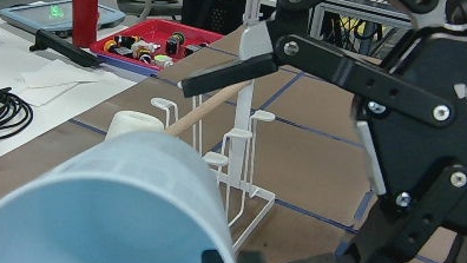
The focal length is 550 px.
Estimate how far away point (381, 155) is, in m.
0.199
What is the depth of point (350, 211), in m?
0.755
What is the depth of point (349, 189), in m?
0.804
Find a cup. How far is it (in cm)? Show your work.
Position in the image: (129, 120)
Opposite edges: (110, 126), (157, 118)
Size in pixels = sqrt((157 - 110)^2 + (126 - 118)^2) = 48 px
Real size: about 5.2 cm
Distance from the camera = focal length * real size / size in pixels = 550 * 5.2 / 48 = 59.6 cm
